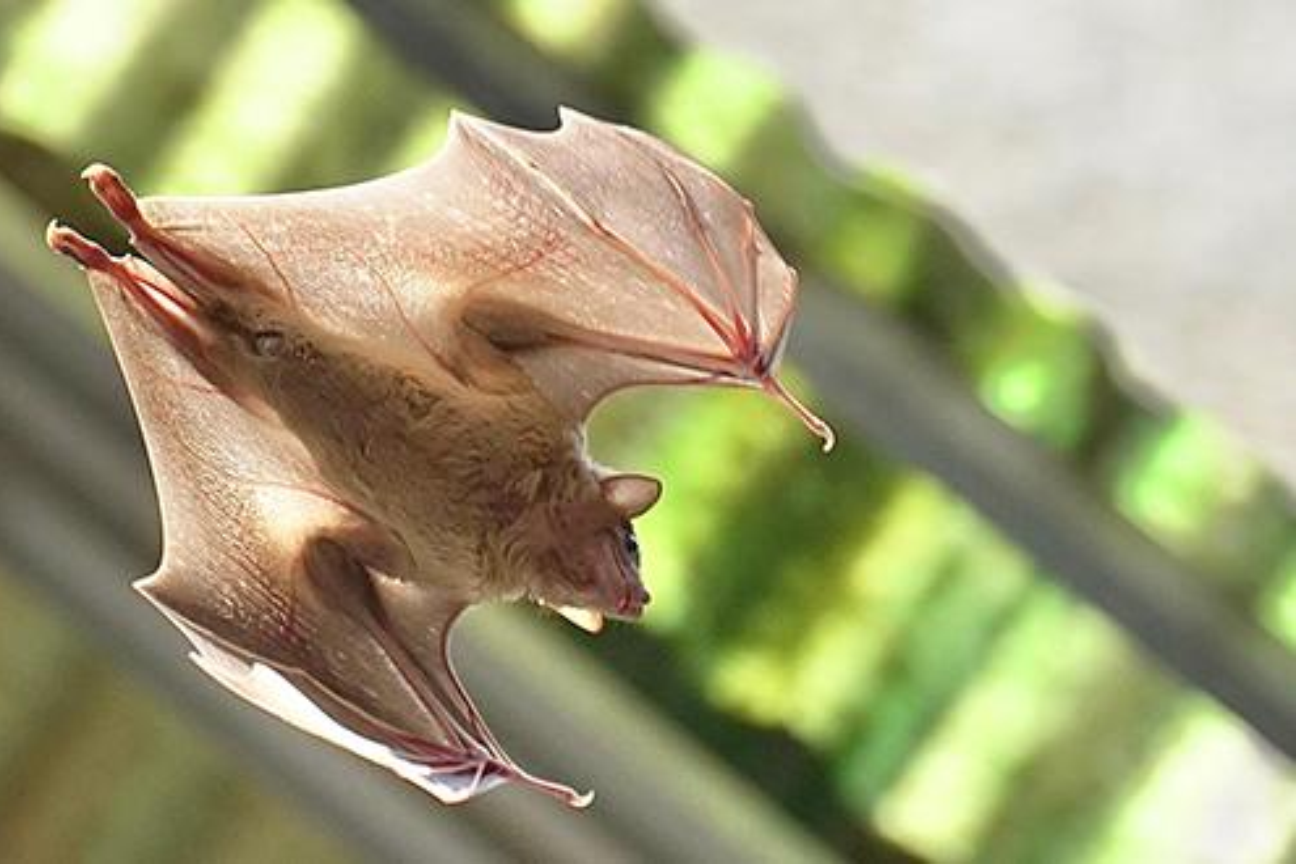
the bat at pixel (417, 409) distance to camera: 96.6 cm
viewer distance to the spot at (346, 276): 100.9 cm
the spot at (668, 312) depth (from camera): 106.6 cm
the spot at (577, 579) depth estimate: 98.5 cm
